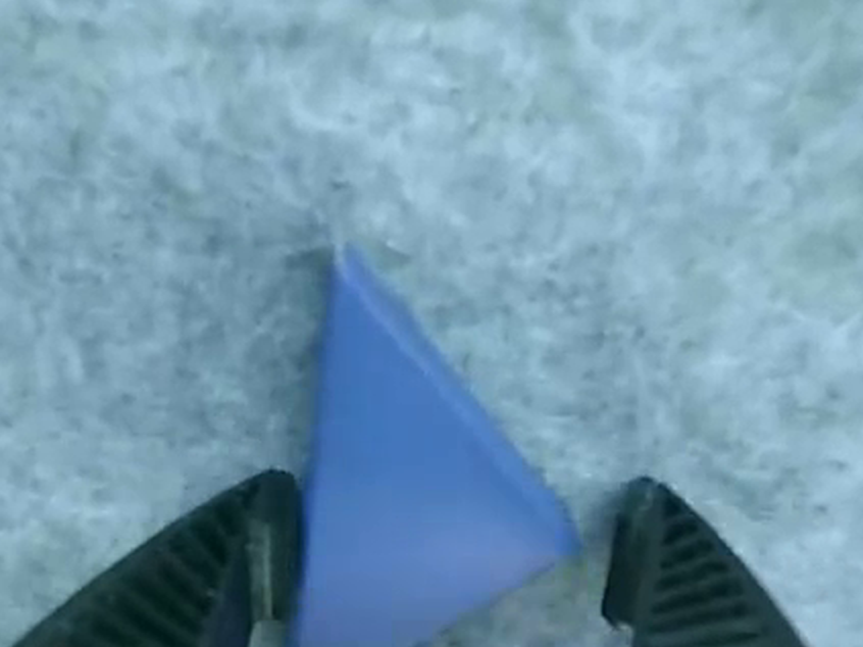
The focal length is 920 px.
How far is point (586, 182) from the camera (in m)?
0.100
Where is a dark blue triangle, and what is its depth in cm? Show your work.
Pixel: (404, 490)
Opposite edges: (307, 481), (563, 511)
Span in pixels = sqrt((563 - 307)^2 + (511 - 481)^2) = 258 px
True span: about 3.0 cm
Depth = focal length * true span / span in pixels = 920 * 3.0 / 258 = 10.7 cm
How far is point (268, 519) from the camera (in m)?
0.108
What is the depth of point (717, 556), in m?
0.101
